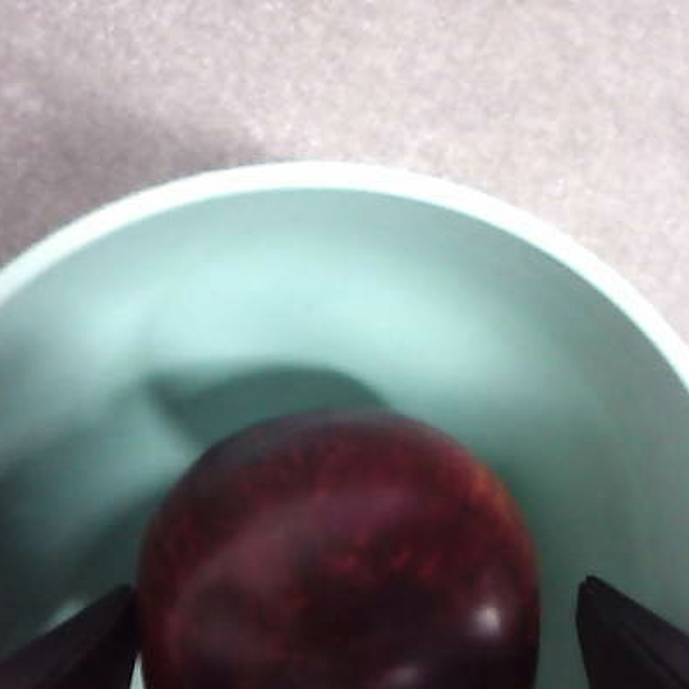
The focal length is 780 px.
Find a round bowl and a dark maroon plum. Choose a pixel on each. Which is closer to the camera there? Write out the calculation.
Round bowl: pixel (213, 303), depth ≈ 13.2 cm
Dark maroon plum: pixel (339, 608), depth ≈ 9.6 cm
Compare the depths: 9.6 < 13.2
Answer: dark maroon plum
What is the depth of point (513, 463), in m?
0.148
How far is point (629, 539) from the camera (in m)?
0.131
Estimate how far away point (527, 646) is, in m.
0.105
